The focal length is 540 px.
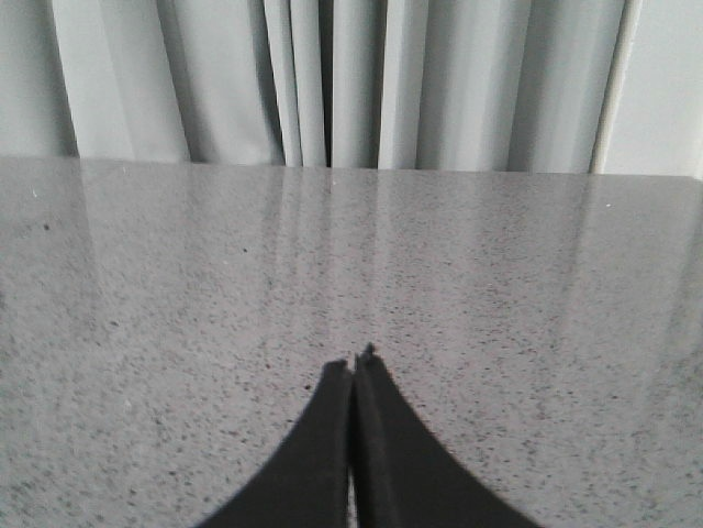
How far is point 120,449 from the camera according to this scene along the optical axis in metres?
0.225

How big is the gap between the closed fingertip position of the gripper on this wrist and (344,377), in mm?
18

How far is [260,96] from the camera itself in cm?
66.0

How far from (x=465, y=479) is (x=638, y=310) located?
1.078 ft

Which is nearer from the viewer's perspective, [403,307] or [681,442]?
[681,442]

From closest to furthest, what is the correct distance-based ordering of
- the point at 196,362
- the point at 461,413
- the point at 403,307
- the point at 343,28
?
the point at 461,413 → the point at 196,362 → the point at 403,307 → the point at 343,28

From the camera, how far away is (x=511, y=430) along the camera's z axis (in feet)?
0.796

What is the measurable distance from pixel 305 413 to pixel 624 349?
27.3 centimetres

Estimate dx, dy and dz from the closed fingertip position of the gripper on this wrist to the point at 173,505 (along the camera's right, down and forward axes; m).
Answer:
(-0.068, 0.062, 0.083)

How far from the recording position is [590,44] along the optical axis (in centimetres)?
61.2

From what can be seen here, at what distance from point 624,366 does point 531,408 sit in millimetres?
72

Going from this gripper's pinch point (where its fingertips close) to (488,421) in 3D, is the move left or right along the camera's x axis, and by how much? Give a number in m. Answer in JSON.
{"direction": "right", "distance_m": 0.060}

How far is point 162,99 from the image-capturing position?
2.077ft

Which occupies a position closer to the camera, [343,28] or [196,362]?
[196,362]

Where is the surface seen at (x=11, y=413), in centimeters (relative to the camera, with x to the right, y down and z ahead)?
(-15.4, 7.2, 24.3)

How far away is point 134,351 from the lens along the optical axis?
29.0 cm

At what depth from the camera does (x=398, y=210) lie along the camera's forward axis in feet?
1.717

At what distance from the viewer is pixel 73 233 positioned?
438 mm

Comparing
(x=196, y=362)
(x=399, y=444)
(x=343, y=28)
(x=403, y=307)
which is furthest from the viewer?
(x=343, y=28)

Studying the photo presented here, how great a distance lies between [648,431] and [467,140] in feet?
1.603

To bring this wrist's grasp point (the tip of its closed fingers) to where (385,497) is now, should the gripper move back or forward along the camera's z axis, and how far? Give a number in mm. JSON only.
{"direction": "back", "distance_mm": 51}

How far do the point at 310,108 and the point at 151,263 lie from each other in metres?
0.332

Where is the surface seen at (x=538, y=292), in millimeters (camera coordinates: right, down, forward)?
(126, 27, 370)

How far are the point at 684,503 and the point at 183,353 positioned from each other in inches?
9.34

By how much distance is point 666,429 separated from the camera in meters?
0.247

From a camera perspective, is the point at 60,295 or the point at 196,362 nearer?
the point at 196,362

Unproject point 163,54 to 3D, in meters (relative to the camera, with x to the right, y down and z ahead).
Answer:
(-0.221, -0.227, 0.622)
